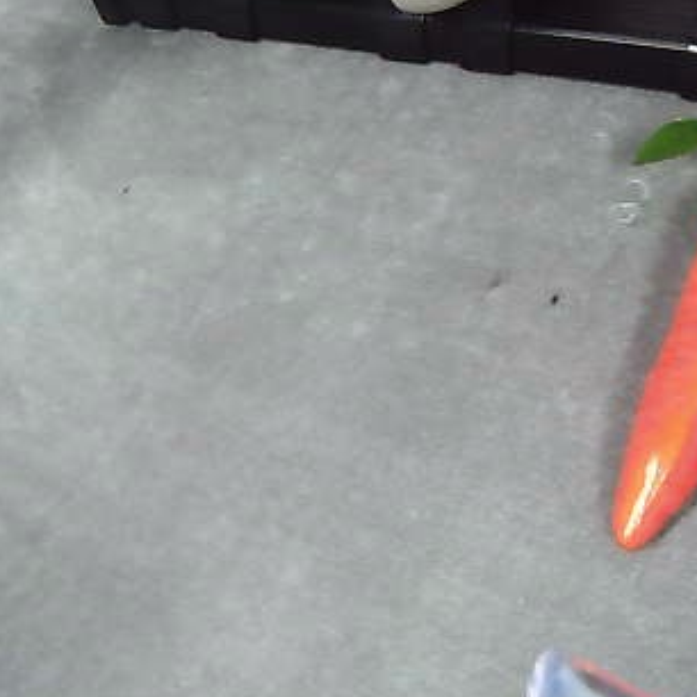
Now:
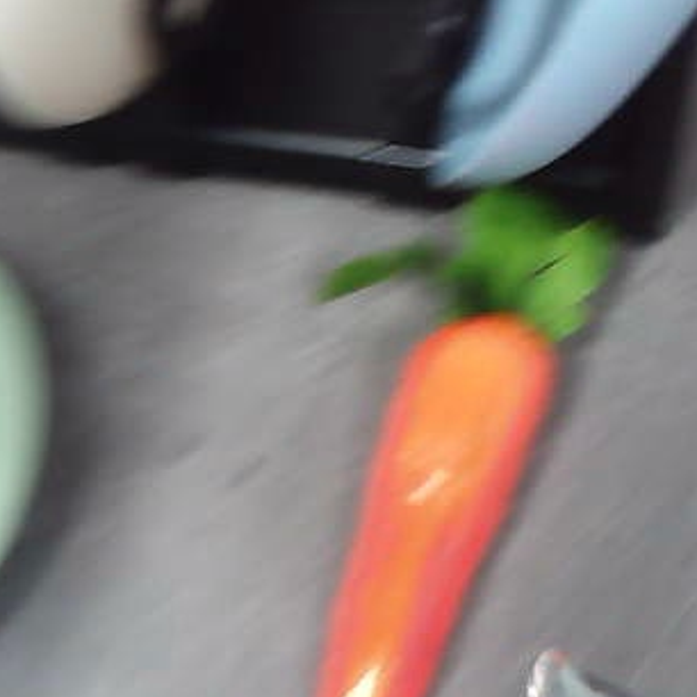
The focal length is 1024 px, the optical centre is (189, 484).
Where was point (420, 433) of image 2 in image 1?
out of view
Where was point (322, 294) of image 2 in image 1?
[632, 159]
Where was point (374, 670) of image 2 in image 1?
[677, 439]
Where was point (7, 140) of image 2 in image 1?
[340, 40]
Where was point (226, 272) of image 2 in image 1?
[540, 146]
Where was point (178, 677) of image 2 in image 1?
[485, 451]
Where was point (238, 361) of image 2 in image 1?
[547, 214]
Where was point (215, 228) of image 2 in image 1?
[530, 112]
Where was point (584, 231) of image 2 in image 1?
out of view
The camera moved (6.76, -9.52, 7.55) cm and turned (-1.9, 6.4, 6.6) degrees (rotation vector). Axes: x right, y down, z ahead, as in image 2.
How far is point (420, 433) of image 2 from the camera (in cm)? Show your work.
In image 1: out of view, so can't triangulate
Estimated depth ≈ 28.6 cm
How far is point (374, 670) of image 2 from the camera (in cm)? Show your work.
In image 1: (677, 439)
Lens distortion: small
With the camera's turn undone = (677, 439) rotated by (1.9, -6.4, -6.6) degrees = (535, 361)
Disparity in y = 361 − 670 = -309 px
Pixels from centre = 361 − 484 = -123 px
Depth = (focal length × move down − pixels from centre × move ahead) ÷ disparity = (1024 × (-9.52) − (-123) × 7.55) ÷ (-309) = (-9748.48 − (-928.65)) ÷ (-309) = -8819.83 ÷ (-309) = 28.5 cm
